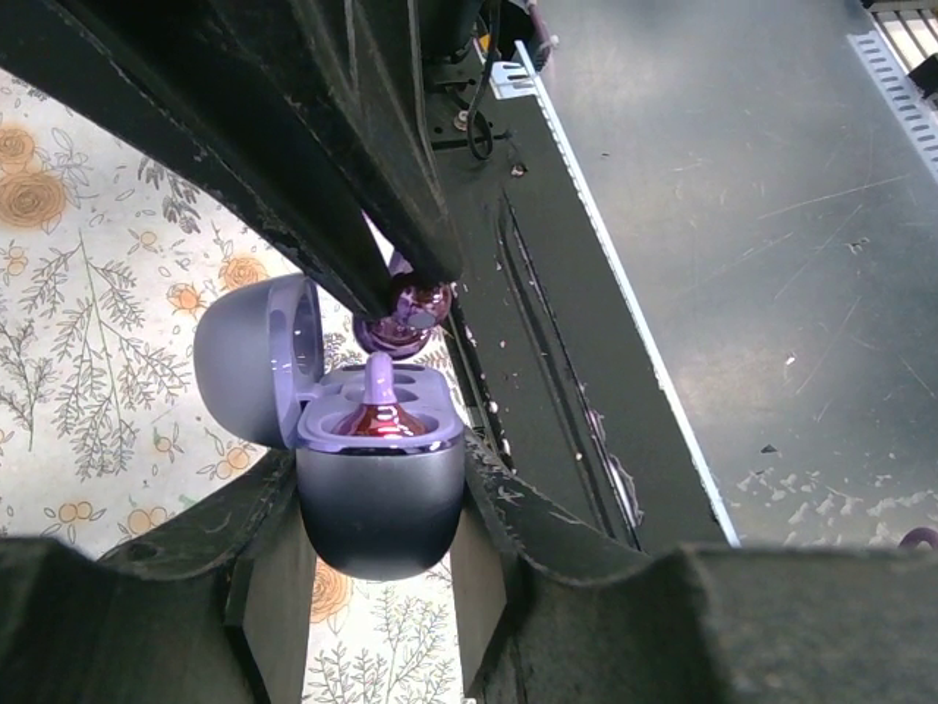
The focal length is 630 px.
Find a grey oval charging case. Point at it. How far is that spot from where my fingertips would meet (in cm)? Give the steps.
Where the fingertips would meet: at (383, 438), depth ≈ 14.9 cm
Grey oval charging case: at (378, 484), depth ≈ 9.2 cm
Forward = object depth - fingertip depth = 9.2 - 14.9 = -5.7 cm
Right of the fingertips ≈ 0.0 cm
Down from the fingertips ≈ 0.0 cm
Distance = sqrt(forward^2 + right^2 + down^2) = sqrt((-5.7)^2 + 0.0^2 + 0.0^2) = 5.7 cm
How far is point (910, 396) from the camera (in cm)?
45.4
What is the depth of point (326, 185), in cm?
11.7
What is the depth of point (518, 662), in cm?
6.8
